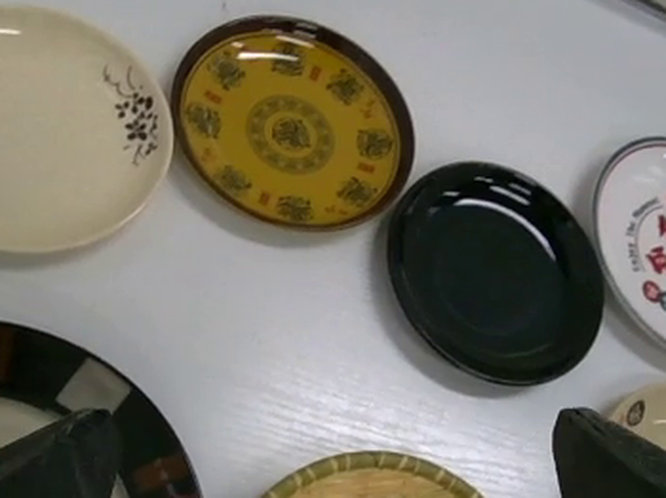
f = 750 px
From the small cream plate at (16, 126), the jaws are off to the right as seen in the photo.
Since the small cream plate at (16, 126) won't move, the yellow patterned plate at (293, 122) must go to the left in the image to meet it.
